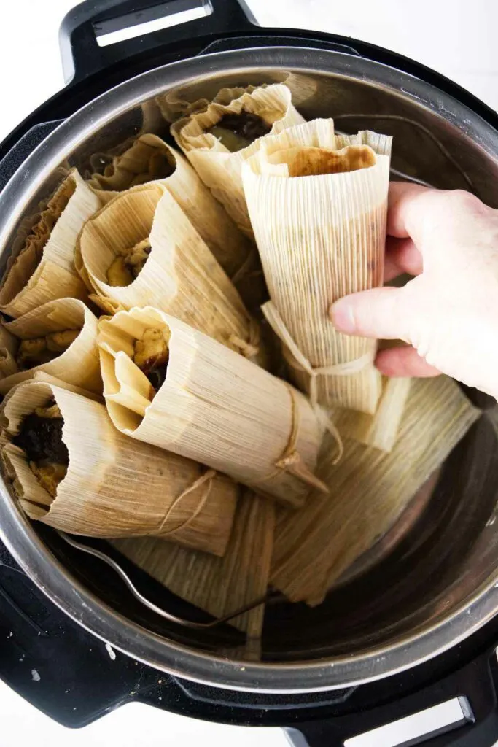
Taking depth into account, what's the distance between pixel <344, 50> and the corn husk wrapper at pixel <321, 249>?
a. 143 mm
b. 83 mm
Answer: b.
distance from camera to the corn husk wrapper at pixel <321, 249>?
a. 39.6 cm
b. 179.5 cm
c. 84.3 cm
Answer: a.
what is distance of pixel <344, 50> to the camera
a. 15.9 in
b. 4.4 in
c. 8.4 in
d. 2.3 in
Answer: a.
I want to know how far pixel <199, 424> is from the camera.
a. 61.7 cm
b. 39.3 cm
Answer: b.
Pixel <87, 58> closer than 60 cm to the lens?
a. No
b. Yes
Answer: b.
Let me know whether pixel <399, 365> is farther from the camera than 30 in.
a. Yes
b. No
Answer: b.
